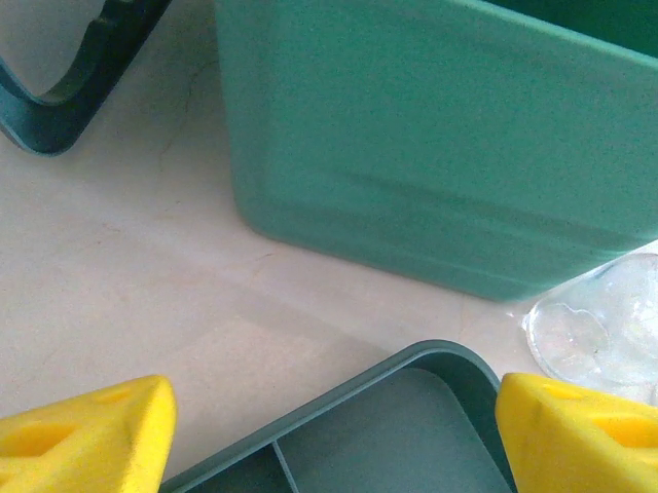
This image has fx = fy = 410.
Operator: Estimate the distance from the camera to the dark-green divided tray at x=339, y=394. Tell me briefly.
Robot: Close to 5.1in.
Operator: farther from camera: the point at x=609, y=307 or the point at x=166, y=449? Tell me briefly.
Robot: That's the point at x=609, y=307.
Operator: Give me the range from the camera to the point at x=425, y=112. Tell me briefly.
Robot: Roughly 3.7in.
Operator: closer to camera: the point at x=119, y=169 or the point at x=100, y=301? Tell me briefly.
Robot: The point at x=100, y=301 is closest.
